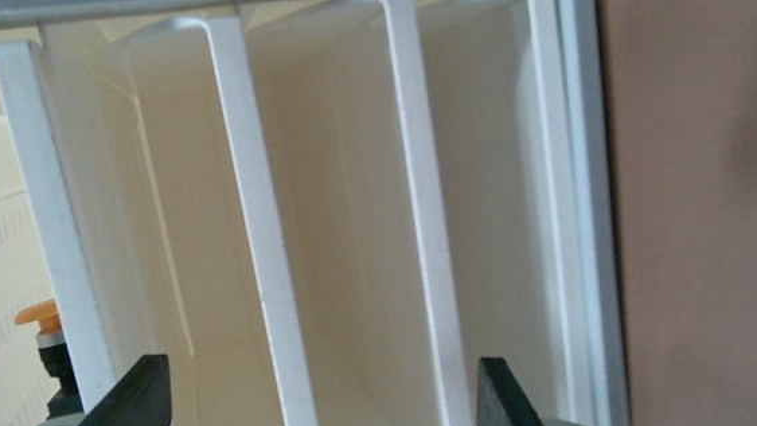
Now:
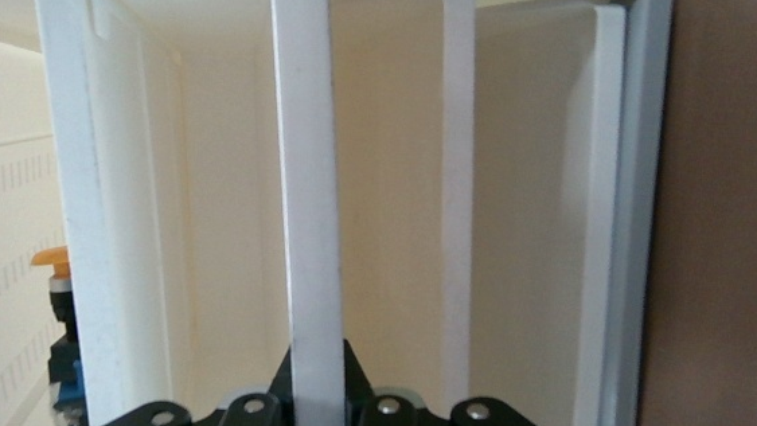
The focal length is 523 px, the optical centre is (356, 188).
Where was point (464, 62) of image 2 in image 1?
[413, 62]
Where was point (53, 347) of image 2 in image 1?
[50, 404]
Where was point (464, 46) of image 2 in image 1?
[410, 47]
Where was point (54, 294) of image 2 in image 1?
[43, 350]
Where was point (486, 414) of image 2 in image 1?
on the gripper
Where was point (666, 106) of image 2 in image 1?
[605, 76]
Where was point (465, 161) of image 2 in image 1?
[429, 155]
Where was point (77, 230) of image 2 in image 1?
[62, 280]
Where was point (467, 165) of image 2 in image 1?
[431, 159]
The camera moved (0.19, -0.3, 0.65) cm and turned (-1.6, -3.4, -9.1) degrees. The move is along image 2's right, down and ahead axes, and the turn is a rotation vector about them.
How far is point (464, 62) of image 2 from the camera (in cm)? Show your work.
Match in image 1: (413, 62)
Lens distortion: small
Without the rotation = (413, 62) rotated by (1.6, 3.4, 9.1) degrees = (466, 59)
Parallax in y = 59 − 62 = -3 px, too small to triangulate
Depth ≈ 19.2 cm
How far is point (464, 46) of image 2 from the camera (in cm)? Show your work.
Match in image 1: (410, 47)
Lens distortion: small
Without the rotation = (410, 47) rotated by (1.6, 3.4, 9.1) degrees = (465, 43)
Parallax in y = 43 − 46 = -3 px, too small to triangulate
Depth ≈ 19.1 cm
